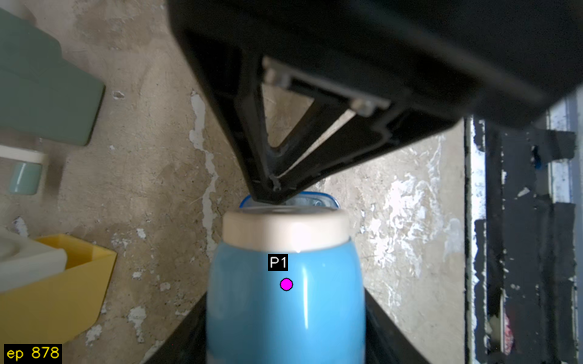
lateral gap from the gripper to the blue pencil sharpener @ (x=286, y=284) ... 0.1 cm left
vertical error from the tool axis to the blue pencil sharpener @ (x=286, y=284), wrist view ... 4.0 cm up
